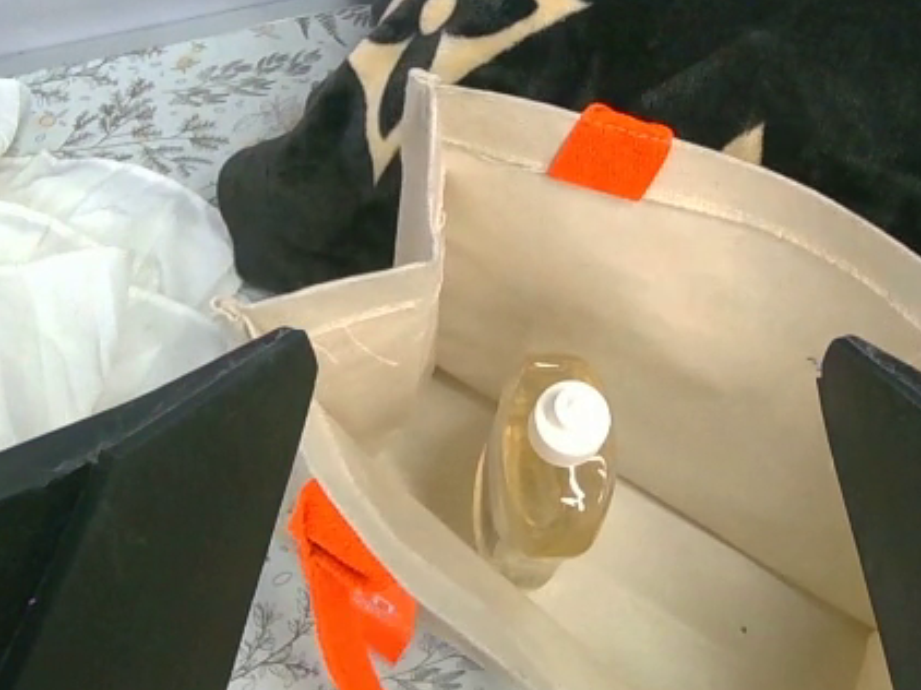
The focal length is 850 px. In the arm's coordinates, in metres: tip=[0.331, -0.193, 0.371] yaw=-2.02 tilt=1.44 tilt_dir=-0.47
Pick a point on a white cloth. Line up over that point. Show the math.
White cloth: at (3, 256)
Where the gripper would land: (432, 629)
Offset right in the image: about -0.255 m
Offset up in the image: about 0.177 m
Image right, in the arm's axes = (cos(yaw), sin(yaw)) = (cos(-2.02), sin(-2.02)) = (-0.434, -0.901)
Image up, in the arm's axes = (-sin(yaw), cos(yaw)) = (0.901, -0.434)
Move = offset right * image right + offset up * image up = -0.255 * (-0.434, -0.901) + 0.177 * (0.901, -0.434) = (0.270, 0.153) m
New position = tip + move = (0.331, -0.193) + (0.270, 0.153) = (0.601, -0.040) m
Length of the move = sqrt(0.270^2 + 0.153^2) = 0.310 m
Lined up before moving (within 0.02 m)? 0.310 >= 0.02, so no
